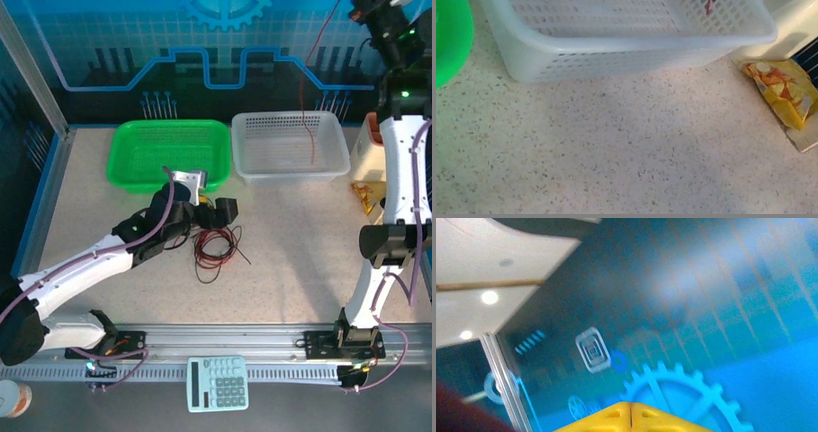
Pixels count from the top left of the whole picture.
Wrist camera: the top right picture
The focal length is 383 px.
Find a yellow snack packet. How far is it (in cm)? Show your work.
Position in the image: (786, 91)
Edges: (766, 60), (808, 118)
Apparent size = √((808 - 766)² + (118 - 60)²) = 72 px
Physical size ≈ 10.5 cm
Depth = focal length · physical size / apparent size = 383 · 10.5 / 72 = 55.9 cm
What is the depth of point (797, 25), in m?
0.516
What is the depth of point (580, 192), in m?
0.345
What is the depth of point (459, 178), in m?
0.298
